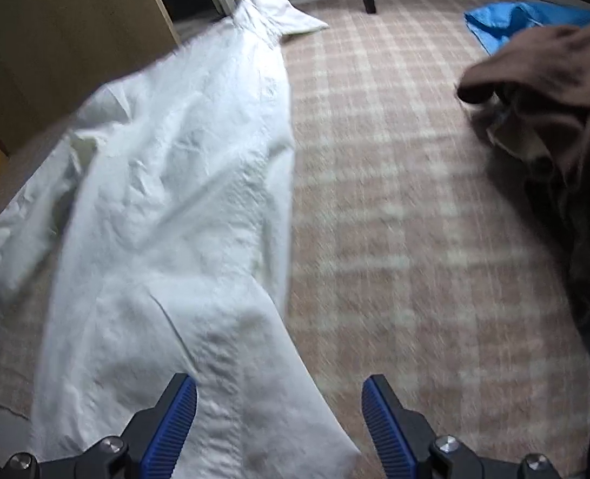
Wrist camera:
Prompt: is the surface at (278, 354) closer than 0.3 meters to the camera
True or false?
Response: true

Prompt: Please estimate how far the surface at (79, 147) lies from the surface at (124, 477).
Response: roughly 35.0 centimeters

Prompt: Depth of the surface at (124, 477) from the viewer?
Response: roughly 5.7 centimeters

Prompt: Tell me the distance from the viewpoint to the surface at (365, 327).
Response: roughly 19.1 centimeters

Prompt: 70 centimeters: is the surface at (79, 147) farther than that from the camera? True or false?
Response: false

